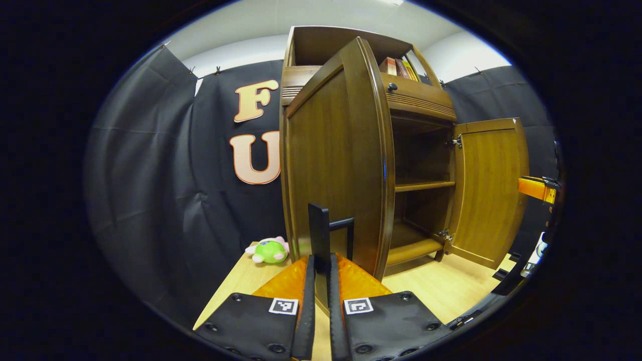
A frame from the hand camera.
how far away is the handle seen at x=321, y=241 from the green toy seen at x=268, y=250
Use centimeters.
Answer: Roughly 59.7 cm in a straight line.
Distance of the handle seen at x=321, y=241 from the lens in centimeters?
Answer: Approximately 11.6 cm.
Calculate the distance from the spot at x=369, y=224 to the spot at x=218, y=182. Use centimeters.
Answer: Around 96.2 cm, point to point.
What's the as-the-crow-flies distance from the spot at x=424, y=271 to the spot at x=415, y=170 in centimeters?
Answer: It comes to 49.7 cm.
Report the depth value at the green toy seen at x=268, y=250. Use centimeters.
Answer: That's 59.7 cm.
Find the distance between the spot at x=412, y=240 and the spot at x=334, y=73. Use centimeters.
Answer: It's about 68.4 cm.
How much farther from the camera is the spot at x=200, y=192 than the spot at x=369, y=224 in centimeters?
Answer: Roughly 60.7 cm.
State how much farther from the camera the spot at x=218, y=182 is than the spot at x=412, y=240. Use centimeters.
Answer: It's 27.7 cm farther away.
